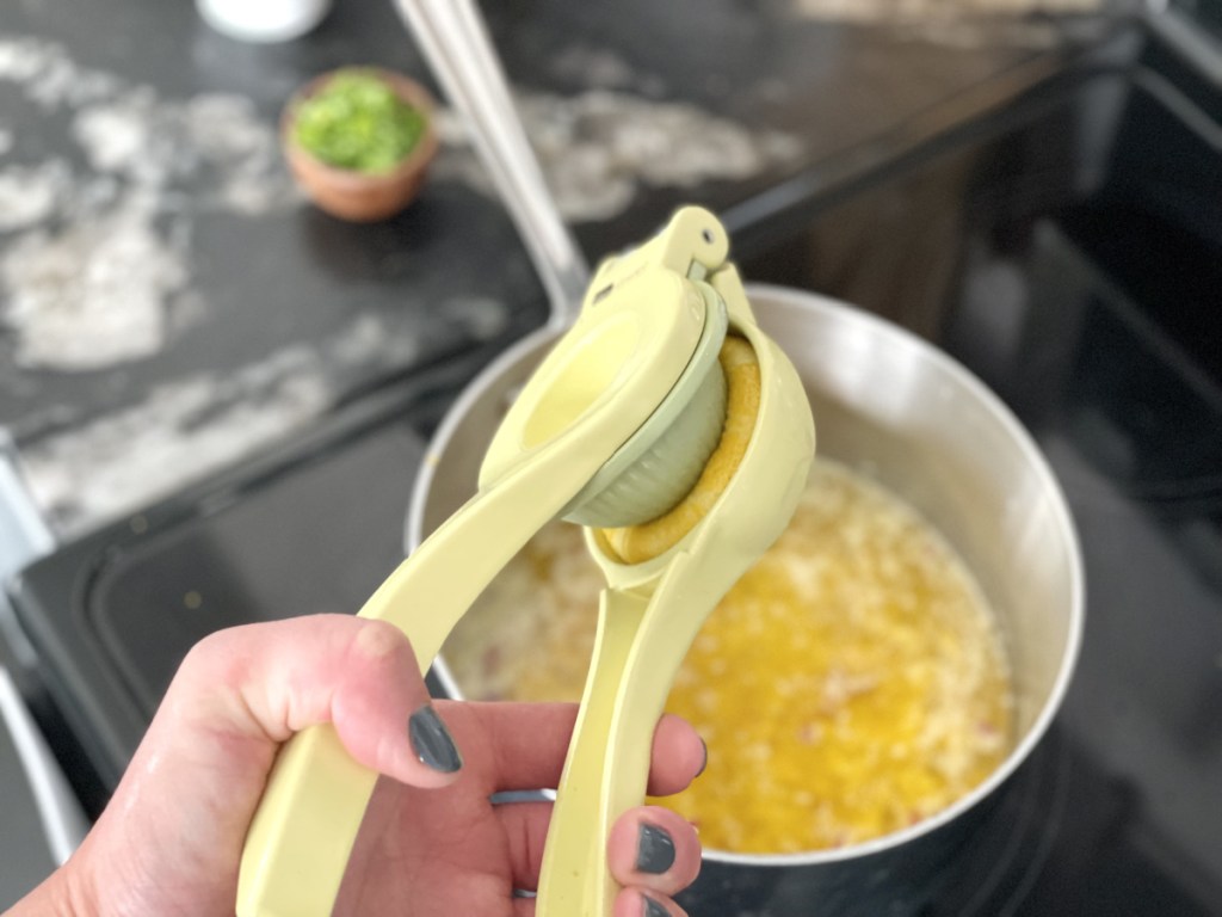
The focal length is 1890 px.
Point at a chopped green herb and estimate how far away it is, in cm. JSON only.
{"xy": [358, 123], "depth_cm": 97.0}
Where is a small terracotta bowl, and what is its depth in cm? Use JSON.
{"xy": [356, 184], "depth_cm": 96.0}
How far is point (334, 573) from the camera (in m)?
0.870
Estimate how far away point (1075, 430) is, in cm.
94.3
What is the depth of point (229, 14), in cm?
105.4
